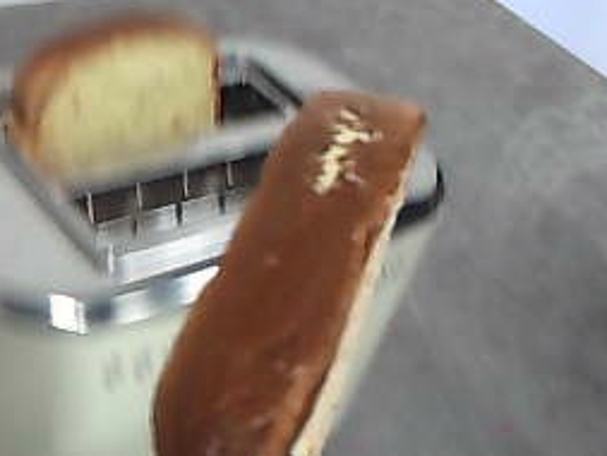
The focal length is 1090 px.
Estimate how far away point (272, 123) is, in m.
0.506
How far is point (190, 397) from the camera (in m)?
0.116
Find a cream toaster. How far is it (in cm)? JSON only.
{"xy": [22, 301], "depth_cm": 38.2}
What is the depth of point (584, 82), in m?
1.055
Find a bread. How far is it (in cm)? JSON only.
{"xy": [113, 92], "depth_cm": 46.4}
